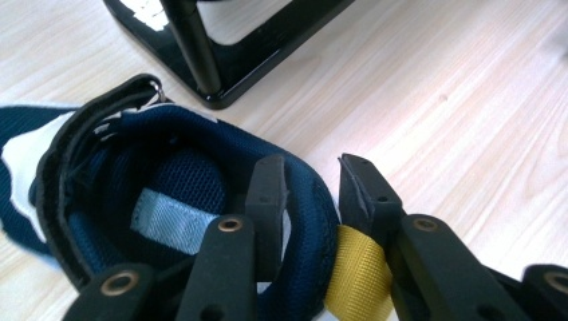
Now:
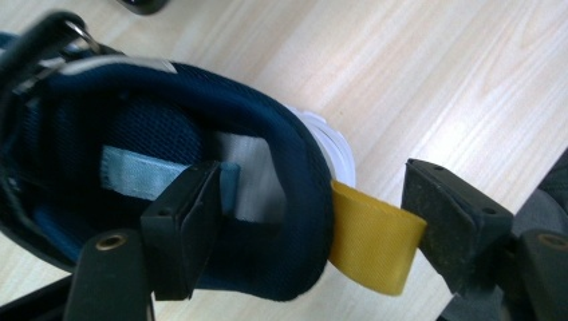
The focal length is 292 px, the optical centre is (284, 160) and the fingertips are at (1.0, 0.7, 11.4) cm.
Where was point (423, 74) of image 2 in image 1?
[459, 173]
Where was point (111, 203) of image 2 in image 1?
[133, 245]
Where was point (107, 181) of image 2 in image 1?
[137, 222]
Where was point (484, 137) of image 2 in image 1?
[539, 244]
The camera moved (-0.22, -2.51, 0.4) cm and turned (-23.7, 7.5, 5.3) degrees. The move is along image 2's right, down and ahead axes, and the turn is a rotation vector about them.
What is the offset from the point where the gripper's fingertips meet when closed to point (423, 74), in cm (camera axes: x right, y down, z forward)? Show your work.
Same point in image 1: (459, 173)
Lens distortion: small
With the camera's turn undone = (459, 173) rotated by (23.7, -7.5, -5.3) degrees = (416, 35)
Shift in y = 35 - 74 = -39 px
Pixels from centre = 35 - 160 = -125 px
Depth = (focal length * move down - pixels from centre * move ahead) / shift = (292 * (-2.51) - (-125) * 0.4) / (-39) = (-732.92 - (-50)) / (-39) = -682.92 / (-39) = 17.5 cm
Right of the camera = (x - centre x) * depth / focal length = (423 - 284) * 17.5 / 292 = 8.3 cm
Down from the camera = (y - centre y) * depth / focal length = (74 - 160) * 17.5 / 292 = -5.2 cm
From the fingertips = (right, down, depth) - fingertips = (8.3, -5.2, 17.5) - (1.0, 0.7, 11.4) = (7.3, -5.9, 6.1) cm
Between the fingers? no
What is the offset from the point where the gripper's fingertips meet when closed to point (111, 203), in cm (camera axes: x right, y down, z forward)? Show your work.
Same point in image 1: (133, 245)
Lens distortion: small
With the camera's turn undone = (133, 245) rotated by (23.7, -7.5, -5.3) degrees = (92, 139)
Shift in y = 139 - 203 = -64 px
Pixels from centre = 139 - 160 = -21 px
Depth = (focal length * move down - pixels from centre * move ahead) / shift = (292 * (-2.51) - (-21) * 0.4) / (-64) = (-732.92 - (-8.4)) / (-64) = -724.52 / (-64) = 11.3 cm
Right of the camera = (x - centre x) * depth / focal length = (111 - 284) * 11.3 / 292 = -6.7 cm
Down from the camera = (y - centre y) * depth / focal length = (203 - 160) * 11.3 / 292 = 1.7 cm
From the fingertips = (right, down, depth) - fingertips = (-6.7, 1.7, 11.3) - (1.0, 0.7, 11.4) = (-7.7, 1.0, -0.1) cm
Between the fingers? no
